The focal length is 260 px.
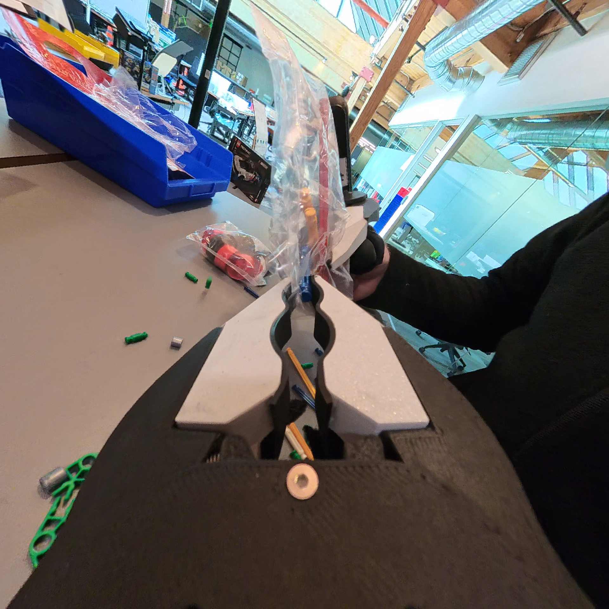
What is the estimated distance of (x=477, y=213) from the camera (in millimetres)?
2680

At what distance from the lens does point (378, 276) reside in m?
0.331

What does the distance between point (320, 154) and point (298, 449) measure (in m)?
0.232

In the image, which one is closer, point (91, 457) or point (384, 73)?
point (91, 457)

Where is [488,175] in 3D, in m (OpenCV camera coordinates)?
(1.988, -1.389, 2.759)

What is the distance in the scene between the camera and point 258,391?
71mm

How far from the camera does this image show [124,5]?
4.068 m

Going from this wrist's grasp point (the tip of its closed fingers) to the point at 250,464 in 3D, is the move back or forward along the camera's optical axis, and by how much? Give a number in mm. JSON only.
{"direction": "back", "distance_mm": 100}

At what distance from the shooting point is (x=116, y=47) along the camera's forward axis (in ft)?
7.421

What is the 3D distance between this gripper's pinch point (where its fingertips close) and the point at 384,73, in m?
4.244

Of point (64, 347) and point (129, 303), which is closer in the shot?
point (64, 347)

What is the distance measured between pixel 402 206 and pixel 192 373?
4.722m

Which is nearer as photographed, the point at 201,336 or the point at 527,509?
the point at 527,509

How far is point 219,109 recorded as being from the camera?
490.4 cm

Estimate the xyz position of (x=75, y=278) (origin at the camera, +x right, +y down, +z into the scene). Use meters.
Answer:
(-0.226, -0.025, 0.252)

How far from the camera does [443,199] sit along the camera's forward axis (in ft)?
10.920

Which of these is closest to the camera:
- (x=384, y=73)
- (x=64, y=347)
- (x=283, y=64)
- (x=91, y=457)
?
(x=283, y=64)

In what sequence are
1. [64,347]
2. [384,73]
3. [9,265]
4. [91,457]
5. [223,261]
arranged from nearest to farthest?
[91,457] → [64,347] → [9,265] → [223,261] → [384,73]

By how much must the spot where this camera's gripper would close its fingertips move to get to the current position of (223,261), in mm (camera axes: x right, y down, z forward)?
(-117, -46, 216)

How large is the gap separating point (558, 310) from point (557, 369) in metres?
0.061

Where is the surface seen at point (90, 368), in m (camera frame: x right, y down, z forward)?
(-0.168, 0.050, 0.200)

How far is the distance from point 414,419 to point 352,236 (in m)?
0.140

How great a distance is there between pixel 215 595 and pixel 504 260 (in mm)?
2919

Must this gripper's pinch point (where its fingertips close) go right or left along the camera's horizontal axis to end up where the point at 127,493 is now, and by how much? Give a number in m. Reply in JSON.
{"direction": "left", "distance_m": 0.035}

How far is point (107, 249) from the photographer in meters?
0.302

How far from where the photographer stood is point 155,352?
23.8 cm
